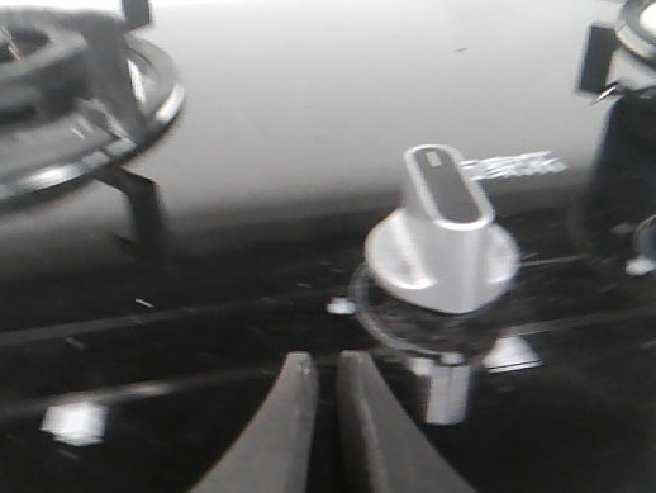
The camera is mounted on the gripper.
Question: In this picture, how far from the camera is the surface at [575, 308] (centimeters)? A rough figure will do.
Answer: 19 cm.

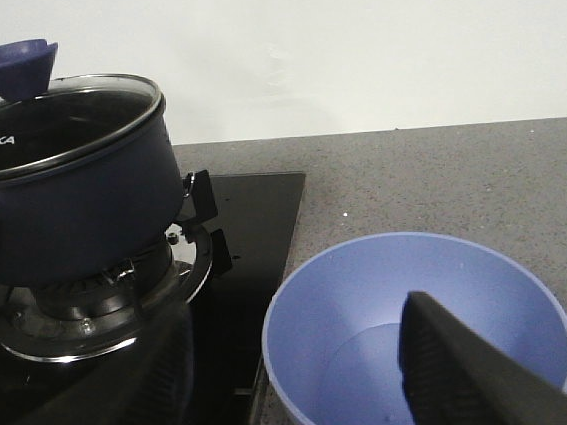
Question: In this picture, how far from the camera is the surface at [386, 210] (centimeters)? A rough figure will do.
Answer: 46 cm.

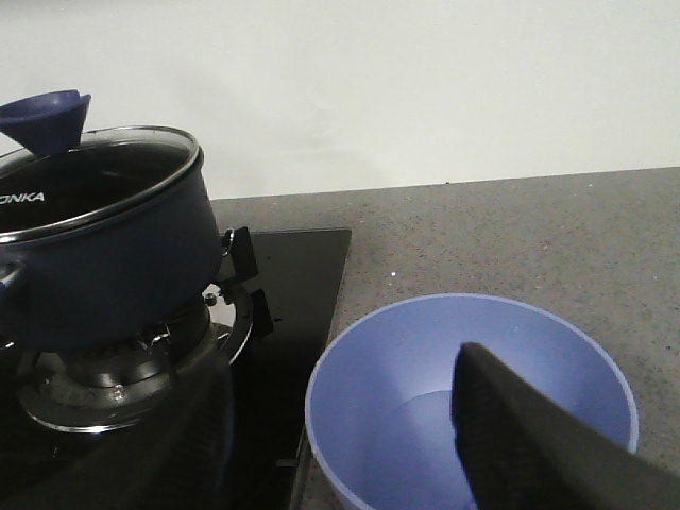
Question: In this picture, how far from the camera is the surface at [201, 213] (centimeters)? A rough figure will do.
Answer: 35 cm.

